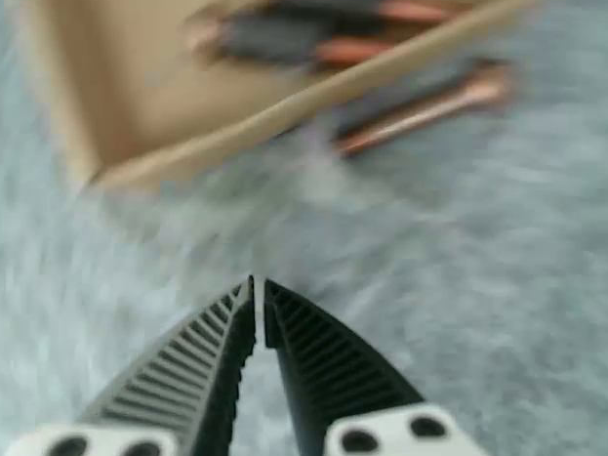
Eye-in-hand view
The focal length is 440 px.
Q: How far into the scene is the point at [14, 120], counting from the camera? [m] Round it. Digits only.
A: 0.18
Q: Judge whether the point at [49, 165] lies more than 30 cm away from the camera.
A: No.
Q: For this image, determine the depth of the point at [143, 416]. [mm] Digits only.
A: 77
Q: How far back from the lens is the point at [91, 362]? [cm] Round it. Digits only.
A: 18
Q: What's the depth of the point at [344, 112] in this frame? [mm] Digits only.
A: 153
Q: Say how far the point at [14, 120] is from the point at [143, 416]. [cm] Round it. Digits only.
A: 16
